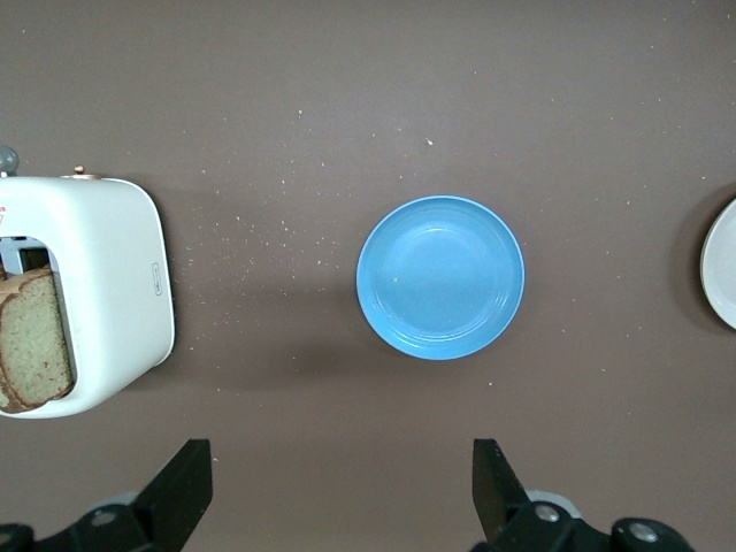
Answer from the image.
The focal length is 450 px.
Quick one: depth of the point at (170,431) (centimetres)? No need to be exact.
about 59 cm

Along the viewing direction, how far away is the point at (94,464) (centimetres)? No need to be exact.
about 60 cm

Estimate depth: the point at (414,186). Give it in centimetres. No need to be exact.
about 53 cm

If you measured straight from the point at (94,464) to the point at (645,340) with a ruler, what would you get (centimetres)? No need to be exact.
about 75 cm

